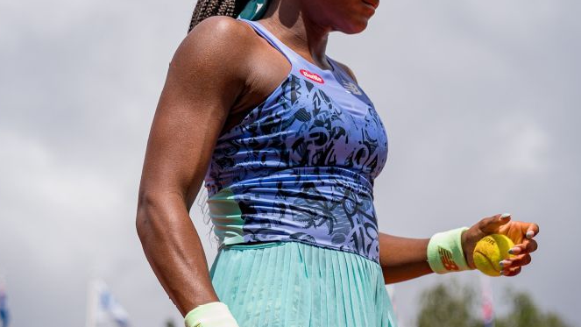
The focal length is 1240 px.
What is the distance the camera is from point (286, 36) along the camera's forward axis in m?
3.50

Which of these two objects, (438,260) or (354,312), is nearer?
(354,312)

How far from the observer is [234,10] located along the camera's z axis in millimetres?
3721

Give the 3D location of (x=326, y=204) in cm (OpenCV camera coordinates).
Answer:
(9, 11, 321)

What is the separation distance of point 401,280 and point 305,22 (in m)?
0.91

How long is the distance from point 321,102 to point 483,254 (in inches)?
28.0

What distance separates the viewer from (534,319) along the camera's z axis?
6488 cm

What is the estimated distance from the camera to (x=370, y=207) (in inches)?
133

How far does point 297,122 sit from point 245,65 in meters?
0.20

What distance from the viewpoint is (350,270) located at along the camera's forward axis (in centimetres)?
321

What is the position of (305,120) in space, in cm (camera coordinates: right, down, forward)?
(4, -11, 322)

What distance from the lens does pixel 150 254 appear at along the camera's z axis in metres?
3.05

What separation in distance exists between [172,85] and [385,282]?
867 mm

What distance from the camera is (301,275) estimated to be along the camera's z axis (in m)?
3.11

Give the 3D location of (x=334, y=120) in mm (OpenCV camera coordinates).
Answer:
(114, -112, 3246)

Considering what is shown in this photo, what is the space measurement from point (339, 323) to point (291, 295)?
0.47ft

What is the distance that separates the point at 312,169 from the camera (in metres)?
3.21

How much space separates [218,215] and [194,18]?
692mm

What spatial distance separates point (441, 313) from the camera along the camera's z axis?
63.7m

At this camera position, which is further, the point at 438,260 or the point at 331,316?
the point at 438,260
